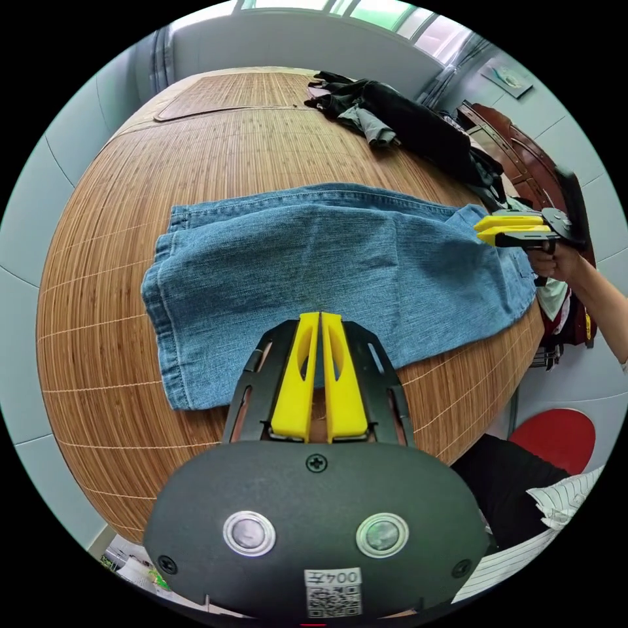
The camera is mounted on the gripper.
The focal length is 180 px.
is point x=301, y=281 nearer to camera compared to point x=424, y=325
Yes.
Depth reading at point x=329, y=184? Reply in plain English.
Around 24.1 centimetres.
How much distance separates the camera from point x=339, y=199? Reply in plain English.
Maybe 25.0 centimetres.
How far away does point x=278, y=180 sit from the point where this was shot? Reply in plain English.
24.8 centimetres or so.
